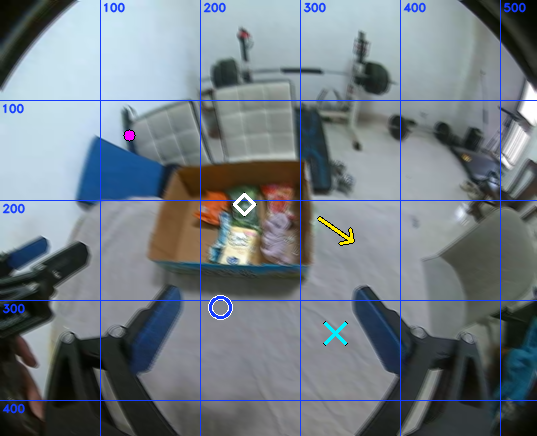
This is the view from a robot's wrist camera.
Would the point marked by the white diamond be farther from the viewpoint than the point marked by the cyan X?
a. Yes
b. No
a
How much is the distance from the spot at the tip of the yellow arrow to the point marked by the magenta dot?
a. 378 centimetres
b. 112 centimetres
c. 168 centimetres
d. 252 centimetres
b
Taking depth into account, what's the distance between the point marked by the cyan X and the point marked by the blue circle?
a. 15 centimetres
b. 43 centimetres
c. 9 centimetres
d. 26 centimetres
d
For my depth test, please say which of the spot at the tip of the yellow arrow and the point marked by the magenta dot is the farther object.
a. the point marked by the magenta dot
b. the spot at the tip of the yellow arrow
a
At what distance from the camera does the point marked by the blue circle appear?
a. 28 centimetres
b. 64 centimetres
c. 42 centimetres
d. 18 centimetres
c
